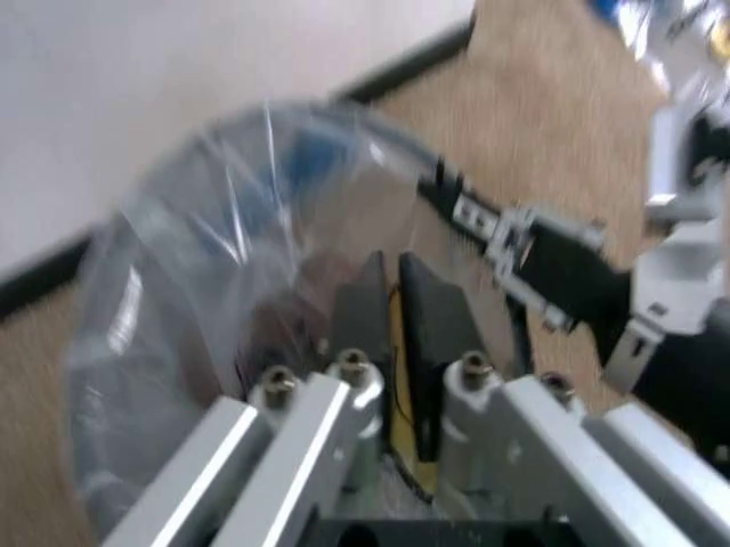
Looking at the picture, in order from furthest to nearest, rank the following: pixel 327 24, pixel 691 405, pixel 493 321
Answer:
pixel 327 24 > pixel 493 321 > pixel 691 405

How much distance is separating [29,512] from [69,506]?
0.036 metres

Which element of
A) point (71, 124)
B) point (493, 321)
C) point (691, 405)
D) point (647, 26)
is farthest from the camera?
point (647, 26)

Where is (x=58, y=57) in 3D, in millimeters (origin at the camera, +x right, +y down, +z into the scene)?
(-266, -144, 323)

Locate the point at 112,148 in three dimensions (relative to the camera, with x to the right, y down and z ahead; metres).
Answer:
(-0.274, -0.105, 0.405)

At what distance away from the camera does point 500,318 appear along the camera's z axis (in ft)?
0.727

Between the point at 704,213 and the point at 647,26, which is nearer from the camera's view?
the point at 704,213

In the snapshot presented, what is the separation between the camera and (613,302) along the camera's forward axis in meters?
0.177

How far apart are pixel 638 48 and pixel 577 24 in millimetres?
135

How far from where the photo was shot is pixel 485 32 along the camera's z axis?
79.3 centimetres

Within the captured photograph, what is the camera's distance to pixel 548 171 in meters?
0.674

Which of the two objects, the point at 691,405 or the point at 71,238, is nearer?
the point at 691,405

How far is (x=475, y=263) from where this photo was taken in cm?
23.8

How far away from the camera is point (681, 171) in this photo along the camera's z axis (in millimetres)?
172

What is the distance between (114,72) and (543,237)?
15.64 inches

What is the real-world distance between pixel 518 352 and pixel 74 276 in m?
0.526

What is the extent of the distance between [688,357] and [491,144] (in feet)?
1.862

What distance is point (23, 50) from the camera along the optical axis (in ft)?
1.002

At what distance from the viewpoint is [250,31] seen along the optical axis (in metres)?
0.425

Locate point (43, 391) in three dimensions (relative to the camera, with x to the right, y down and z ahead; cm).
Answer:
(-37.2, 10.1, 43.2)

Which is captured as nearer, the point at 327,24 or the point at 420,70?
the point at 327,24

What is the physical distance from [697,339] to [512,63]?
2.391 feet

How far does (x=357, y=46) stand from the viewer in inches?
21.76
